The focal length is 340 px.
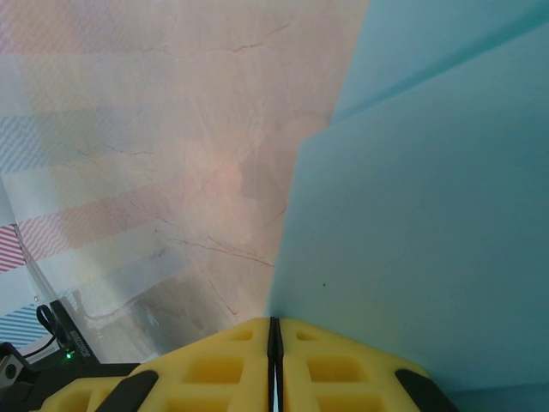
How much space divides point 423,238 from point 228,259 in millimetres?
62

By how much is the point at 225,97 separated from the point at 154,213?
68 mm

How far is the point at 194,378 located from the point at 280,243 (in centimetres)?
3.5

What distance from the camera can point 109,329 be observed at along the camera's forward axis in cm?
26.2

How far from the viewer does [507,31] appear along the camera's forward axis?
0.041 metres

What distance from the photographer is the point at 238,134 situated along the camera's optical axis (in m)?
0.083

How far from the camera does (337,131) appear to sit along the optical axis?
0.204 ft

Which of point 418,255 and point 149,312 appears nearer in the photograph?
point 418,255

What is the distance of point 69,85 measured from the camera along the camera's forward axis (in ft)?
0.517

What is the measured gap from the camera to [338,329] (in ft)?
0.248

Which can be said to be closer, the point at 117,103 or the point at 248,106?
the point at 248,106

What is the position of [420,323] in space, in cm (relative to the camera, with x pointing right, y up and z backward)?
(2.7, -2.1, -6.1)

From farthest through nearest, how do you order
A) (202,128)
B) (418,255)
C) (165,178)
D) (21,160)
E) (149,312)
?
(21,160)
(149,312)
(165,178)
(202,128)
(418,255)

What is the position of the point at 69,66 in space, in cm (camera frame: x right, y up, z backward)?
(-9.0, 6.3, -15.0)

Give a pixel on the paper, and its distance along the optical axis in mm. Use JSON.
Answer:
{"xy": [429, 215], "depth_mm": 54}

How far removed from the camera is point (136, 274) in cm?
17.2

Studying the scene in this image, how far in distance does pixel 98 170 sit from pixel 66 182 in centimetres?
7.0

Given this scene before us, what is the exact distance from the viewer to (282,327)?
8.1cm
